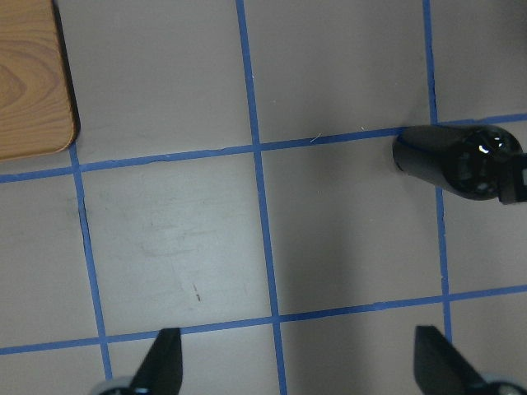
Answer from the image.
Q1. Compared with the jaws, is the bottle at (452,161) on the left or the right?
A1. right

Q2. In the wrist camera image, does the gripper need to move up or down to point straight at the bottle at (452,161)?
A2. up

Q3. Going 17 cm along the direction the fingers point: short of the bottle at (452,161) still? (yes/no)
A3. yes

